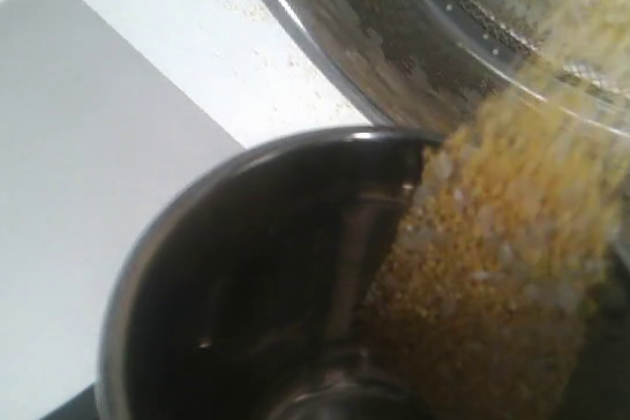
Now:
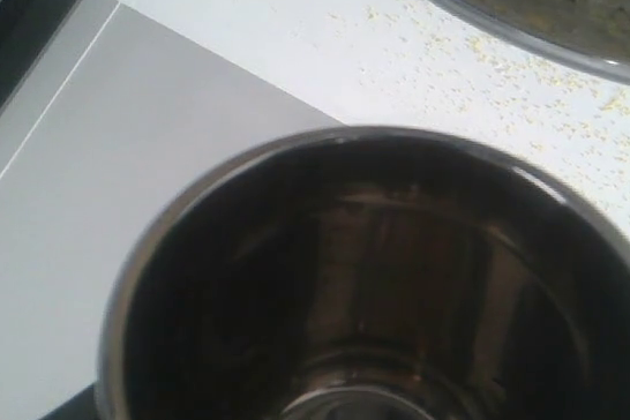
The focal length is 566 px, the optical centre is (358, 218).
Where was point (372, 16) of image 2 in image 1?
[293, 69]
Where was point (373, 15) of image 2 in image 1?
[294, 68]
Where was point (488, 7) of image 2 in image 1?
[380, 106]
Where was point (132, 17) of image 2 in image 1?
out of view
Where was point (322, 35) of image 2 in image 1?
[244, 69]
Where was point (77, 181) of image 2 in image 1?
out of view
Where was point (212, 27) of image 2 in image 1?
[138, 26]
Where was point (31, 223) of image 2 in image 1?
out of view
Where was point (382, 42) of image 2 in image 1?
[299, 94]
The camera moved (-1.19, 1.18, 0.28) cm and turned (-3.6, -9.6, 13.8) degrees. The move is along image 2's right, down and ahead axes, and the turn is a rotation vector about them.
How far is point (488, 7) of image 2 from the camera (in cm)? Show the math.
Same point in image 1: (380, 106)
Lens distortion: small
Without the rotation = (380, 106) rotated by (3.6, 9.6, -13.8) degrees = (444, 53)
Parallax in y = 53 - 7 = 46 px
Pixels from centre = 53 - 218 = -165 px
Depth = (focal length * move down - pixels from centre * move ahead) / parallax = (566 * 1.18 - (-165) * 0.28) / 46 = (667.88 - (-46.2)) / 46 = 714.08 / 46 = 15.5 cm
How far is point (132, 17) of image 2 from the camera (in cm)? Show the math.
Same point in image 1: out of view, so can't triangulate
Depth: about 66.2 cm
